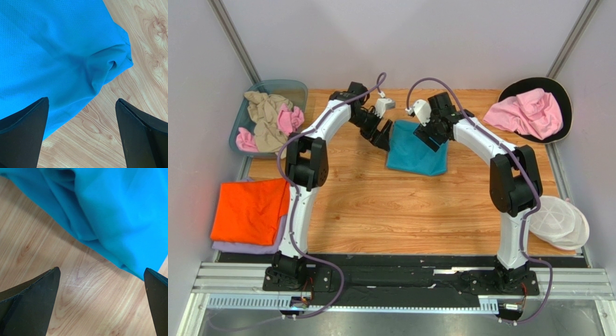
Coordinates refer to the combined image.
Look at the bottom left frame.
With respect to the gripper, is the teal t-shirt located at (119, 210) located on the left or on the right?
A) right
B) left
A) right
